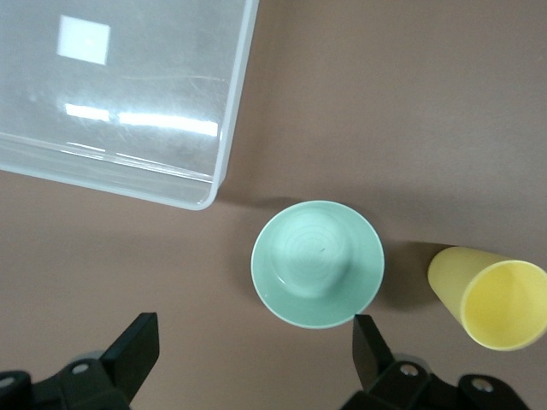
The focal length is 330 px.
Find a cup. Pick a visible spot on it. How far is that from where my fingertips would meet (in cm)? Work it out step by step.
Where the fingertips would meet: at (255, 333), depth ≈ 16.4 cm
Cup: at (494, 294), depth ≈ 32.0 cm
Forward = object depth - fingertip depth = 32.0 - 16.4 = 15.6 cm
Right of the fingertips ≈ 22.3 cm
Down from the fingertips ≈ 2.1 cm
Distance = sqrt(forward^2 + right^2 + down^2) = sqrt(15.6^2 + 22.3^2 + 2.1^2) = 27.3 cm
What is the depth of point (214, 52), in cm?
31.2
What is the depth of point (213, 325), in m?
0.35
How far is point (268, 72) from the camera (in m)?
0.32
